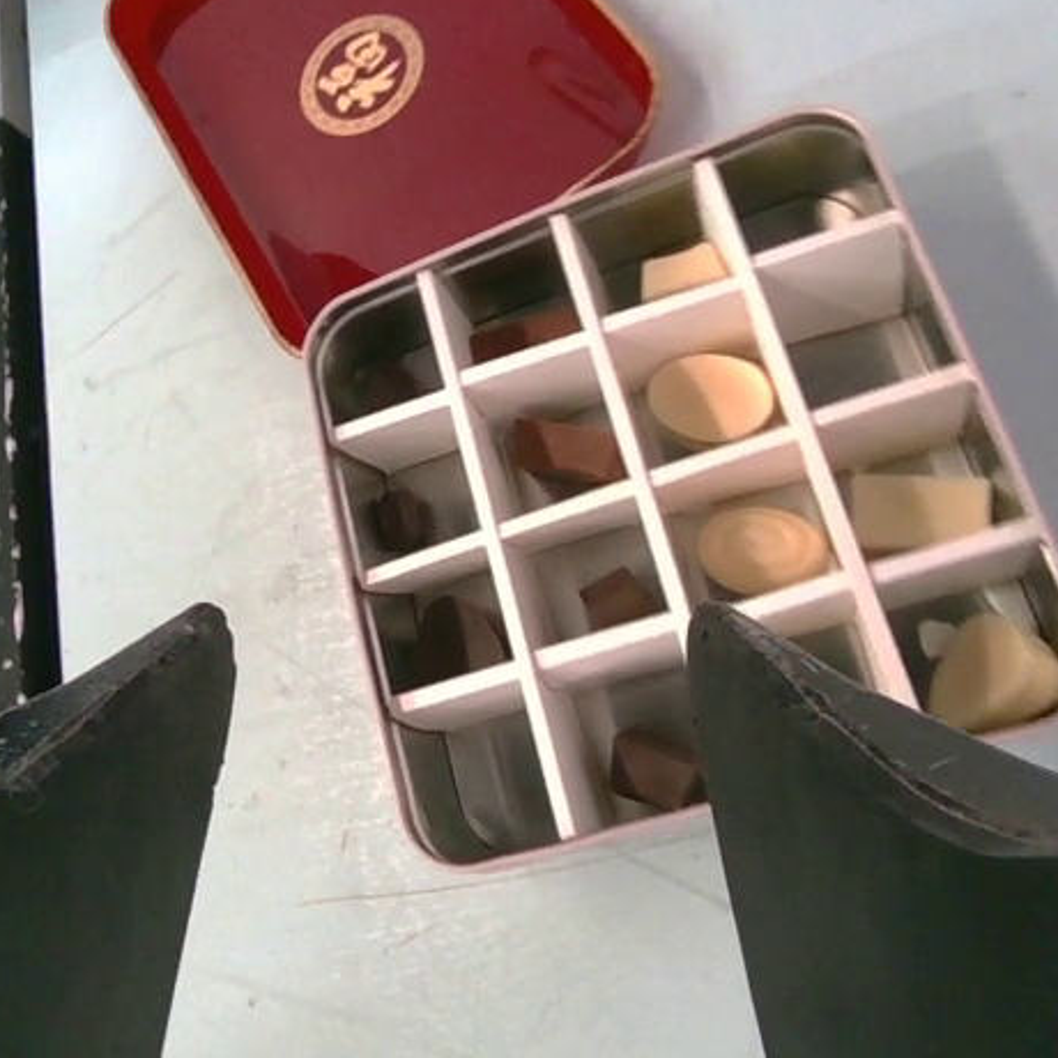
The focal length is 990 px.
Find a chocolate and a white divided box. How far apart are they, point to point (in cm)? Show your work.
Chocolate: at (656, 780), depth ≈ 27.8 cm
White divided box: at (826, 309), depth ≈ 30.2 cm
Offset across the image ≈ 14.9 cm
Depth offset = 30.2 - 27.8 = 2.4 cm
Distance = √(offset across the image² + depth offset²) = √(14.9² + 2.4²) = 15.1 cm
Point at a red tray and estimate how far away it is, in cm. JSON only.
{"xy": [392, 93], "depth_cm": 40.3}
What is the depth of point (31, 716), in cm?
10.0
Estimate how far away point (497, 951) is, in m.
0.313
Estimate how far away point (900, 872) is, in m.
0.077
